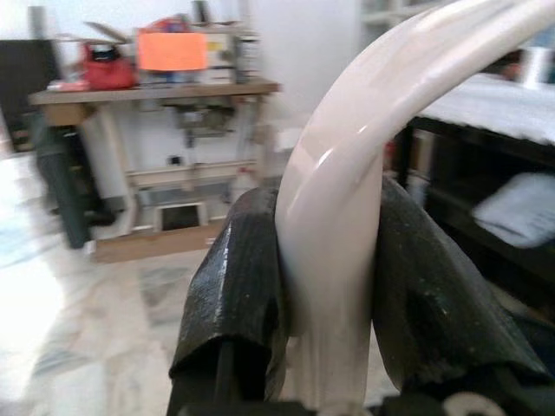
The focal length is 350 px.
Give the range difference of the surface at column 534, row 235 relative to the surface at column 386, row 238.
0.723 metres, approximately.
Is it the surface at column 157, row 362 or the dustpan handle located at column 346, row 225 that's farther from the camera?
The surface at column 157, row 362.
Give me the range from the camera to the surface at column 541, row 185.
Looks like 0.847 metres.
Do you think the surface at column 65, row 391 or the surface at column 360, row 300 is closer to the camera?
That would be the surface at column 360, row 300.
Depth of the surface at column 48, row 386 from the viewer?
I'd estimate 0.973 metres.
